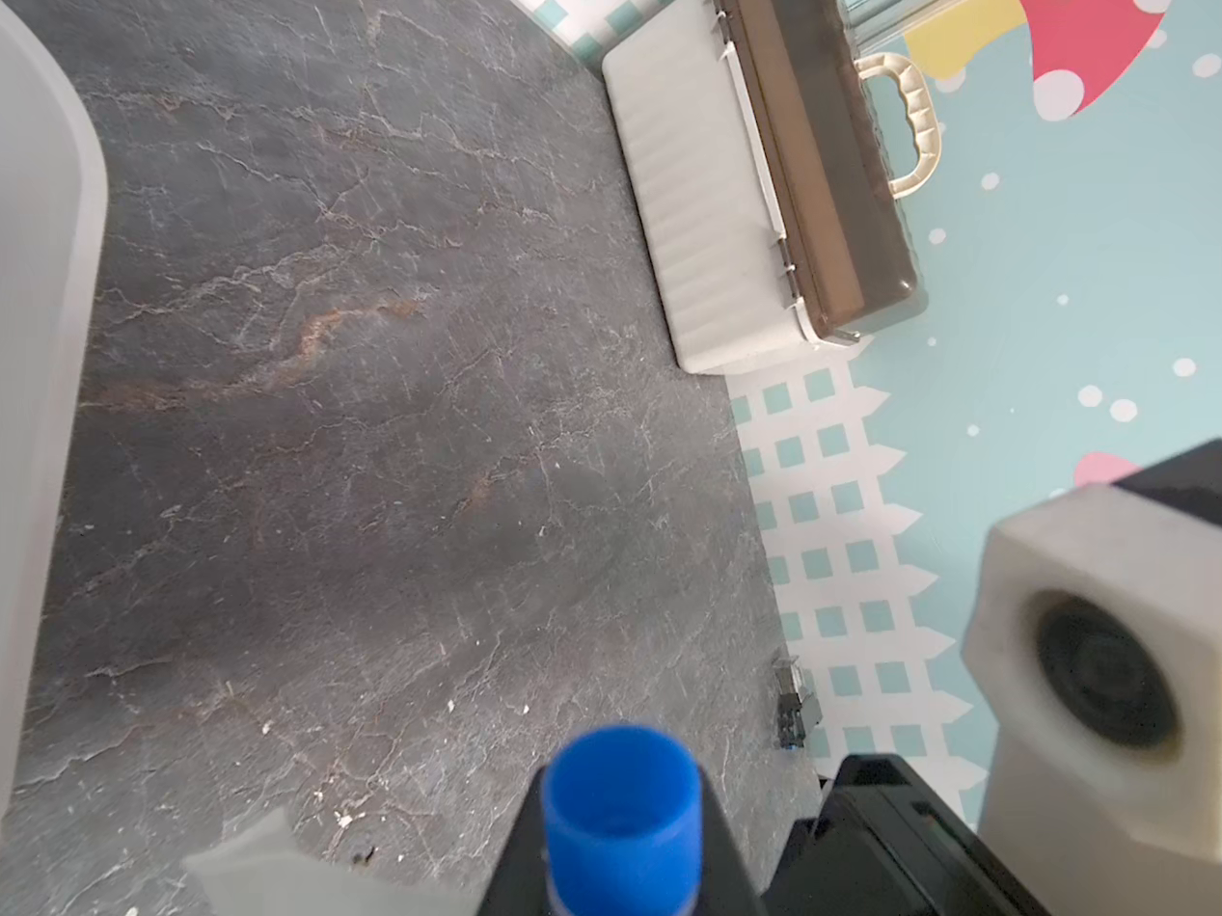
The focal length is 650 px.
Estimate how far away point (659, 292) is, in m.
0.628
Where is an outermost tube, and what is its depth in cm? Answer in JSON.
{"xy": [619, 796], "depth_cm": 6.5}
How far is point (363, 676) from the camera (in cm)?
26.8
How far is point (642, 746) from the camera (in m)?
0.068
